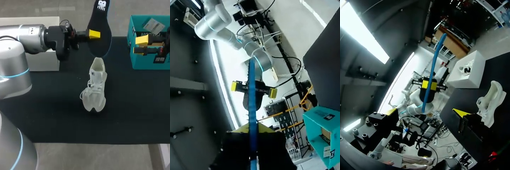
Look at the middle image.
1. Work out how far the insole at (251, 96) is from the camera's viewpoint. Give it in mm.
approx. 95 millimeters
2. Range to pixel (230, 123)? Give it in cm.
approx. 279.0 centimeters
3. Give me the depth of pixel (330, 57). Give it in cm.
approx. 33.4 centimeters
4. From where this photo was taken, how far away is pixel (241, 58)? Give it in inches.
approx. 132.2 inches
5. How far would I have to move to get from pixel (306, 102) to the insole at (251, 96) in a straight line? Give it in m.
approx. 2.664 meters
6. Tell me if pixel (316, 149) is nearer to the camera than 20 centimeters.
no
